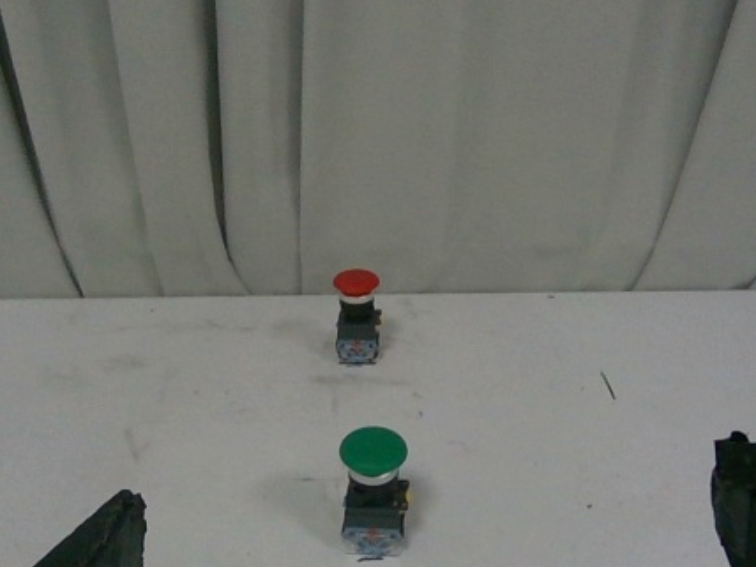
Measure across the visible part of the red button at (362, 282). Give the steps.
Physical span ≈ 3.6 cm
Endpoints: (334, 282), (378, 282)
Span in the image = 378 - 334 = 44 px
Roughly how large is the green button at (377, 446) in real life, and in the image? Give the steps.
Physical span ≈ 3.2 cm
Endpoints: (354, 470), (393, 431)
Span in the image = sqrt((393 - 354)^2 + (470 - 431)^2) = 55 px
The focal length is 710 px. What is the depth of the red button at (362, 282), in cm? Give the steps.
Distance = focal length * physical span / span in the image = 710 * 3.6 / 44 = 58.1 cm
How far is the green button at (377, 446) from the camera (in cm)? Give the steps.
Distance = focal length * physical span / span in the image = 710 * 3.2 / 55 = 41.3 cm
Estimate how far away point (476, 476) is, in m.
0.486
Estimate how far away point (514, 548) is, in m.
0.429
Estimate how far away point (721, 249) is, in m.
0.673
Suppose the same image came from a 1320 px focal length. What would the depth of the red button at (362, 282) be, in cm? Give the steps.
Distance = focal length * physical span / span in the image = 1320 * 3.6 / 44 = 108.0 cm
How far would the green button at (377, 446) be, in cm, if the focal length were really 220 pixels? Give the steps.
Distance = focal length * physical span / span in the image = 220 * 3.2 / 55 = 12.8 cm
